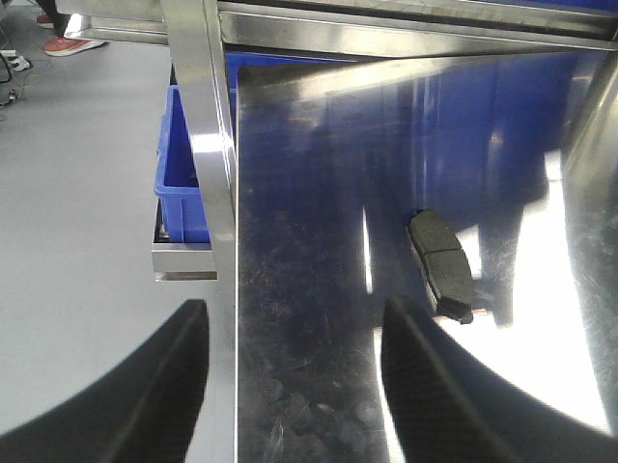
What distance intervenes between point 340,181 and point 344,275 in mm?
117

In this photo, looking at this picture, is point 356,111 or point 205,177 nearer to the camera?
point 356,111

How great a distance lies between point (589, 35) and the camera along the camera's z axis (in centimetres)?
70.7

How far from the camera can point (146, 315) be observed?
4.273ft

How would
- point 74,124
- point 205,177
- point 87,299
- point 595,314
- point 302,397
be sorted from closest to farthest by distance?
point 302,397
point 595,314
point 205,177
point 87,299
point 74,124

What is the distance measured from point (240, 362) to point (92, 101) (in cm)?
194.5

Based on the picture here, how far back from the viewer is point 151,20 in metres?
0.618

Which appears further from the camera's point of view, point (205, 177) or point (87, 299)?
point (87, 299)

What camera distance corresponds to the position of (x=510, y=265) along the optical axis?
0.407 m

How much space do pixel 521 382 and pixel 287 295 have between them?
0.590 ft

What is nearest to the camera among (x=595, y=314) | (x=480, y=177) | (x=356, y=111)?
(x=595, y=314)

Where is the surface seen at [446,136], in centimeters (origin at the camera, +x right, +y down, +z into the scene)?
(16.6, -8.2, 53.0)

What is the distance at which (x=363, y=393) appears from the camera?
328 millimetres

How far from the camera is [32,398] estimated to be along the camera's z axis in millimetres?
1150

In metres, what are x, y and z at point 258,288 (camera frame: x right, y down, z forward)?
(-0.031, 0.065, 0.390)

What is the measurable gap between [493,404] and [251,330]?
30.5 cm

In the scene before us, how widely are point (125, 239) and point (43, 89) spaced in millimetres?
1022

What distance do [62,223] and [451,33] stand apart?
53.00 inches

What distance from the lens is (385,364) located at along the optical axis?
115 mm

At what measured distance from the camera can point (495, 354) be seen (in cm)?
35.0

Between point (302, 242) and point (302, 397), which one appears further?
point (302, 242)

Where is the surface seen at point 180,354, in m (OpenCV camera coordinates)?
(-0.022, 0.028, 0.092)

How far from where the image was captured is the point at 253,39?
0.608 metres
